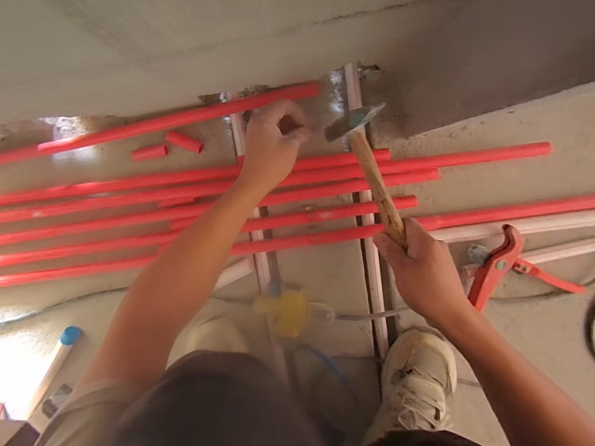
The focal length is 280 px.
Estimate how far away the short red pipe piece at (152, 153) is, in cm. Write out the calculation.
Endpoints: (131, 155), (169, 149)
Real size ≈ 6.5 cm
Size in pixels = √((169 - 131)² + (155 - 149)²) = 38 px
Depth = focal length × real size / size in pixels = 280 × 6.5 / 38 = 47.9 cm
